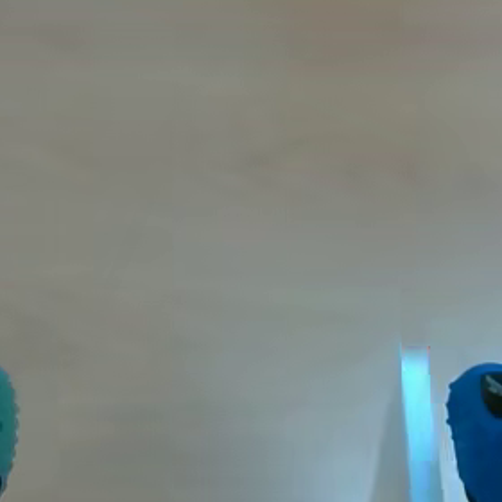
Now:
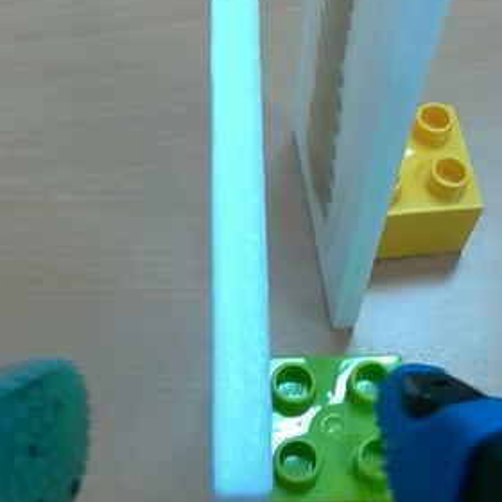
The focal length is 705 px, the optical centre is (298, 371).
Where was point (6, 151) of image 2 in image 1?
out of view
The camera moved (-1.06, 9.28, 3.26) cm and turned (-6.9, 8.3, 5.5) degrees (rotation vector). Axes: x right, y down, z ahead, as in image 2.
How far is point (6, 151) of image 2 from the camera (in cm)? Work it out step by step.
Match in image 1: out of view, so can't triangulate
Depth: about 20.0 cm
